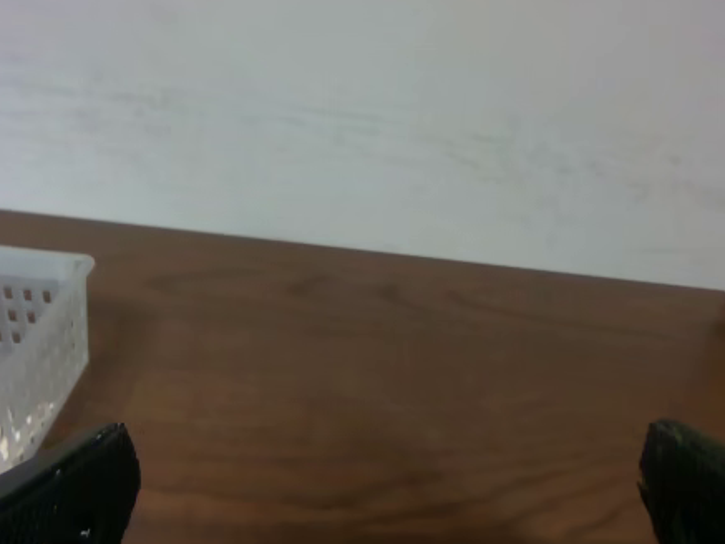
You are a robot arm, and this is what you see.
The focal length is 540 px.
<question>How far is the surface at (471, 314) from me, looking through this camera?</question>
<answer>The distance from the camera to the surface at (471, 314) comes out to 559 mm.</answer>
<question>What is the distance between the camera and the surface at (627, 476)?</question>
<answer>As far as I can tell, the surface at (627, 476) is 406 mm from the camera.</answer>
<question>Estimate the distance between the camera and the surface at (604, 405).</question>
<answer>The estimated depth of the surface at (604, 405) from the camera is 472 mm.</answer>
<question>How far is the surface at (77, 0) from me, looking through this camera?</question>
<answer>The depth of the surface at (77, 0) is 490 mm.</answer>
<question>What is the distance between the camera and the surface at (15, 403)?</question>
<answer>The surface at (15, 403) sits 310 mm from the camera.</answer>
